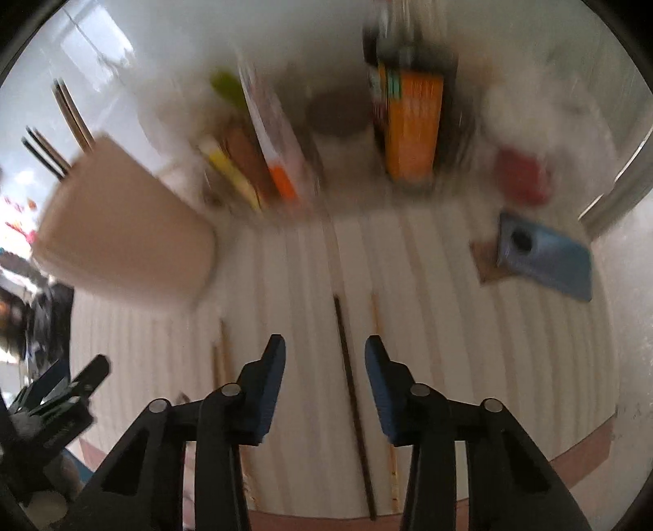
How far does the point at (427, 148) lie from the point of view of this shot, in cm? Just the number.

20.7

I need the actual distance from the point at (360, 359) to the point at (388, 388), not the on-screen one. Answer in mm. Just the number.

169

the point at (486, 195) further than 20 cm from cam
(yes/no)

Yes.

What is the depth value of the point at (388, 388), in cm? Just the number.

7.9

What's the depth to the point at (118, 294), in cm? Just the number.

19.9

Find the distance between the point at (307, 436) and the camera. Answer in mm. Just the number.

222

